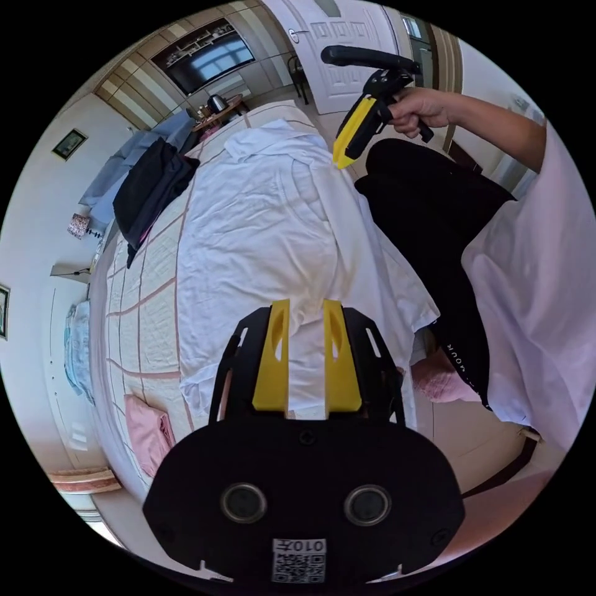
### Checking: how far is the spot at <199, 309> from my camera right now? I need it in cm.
26.1 centimetres

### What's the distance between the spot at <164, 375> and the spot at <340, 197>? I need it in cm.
47.2 centimetres

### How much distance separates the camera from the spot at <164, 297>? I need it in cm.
31.0 centimetres

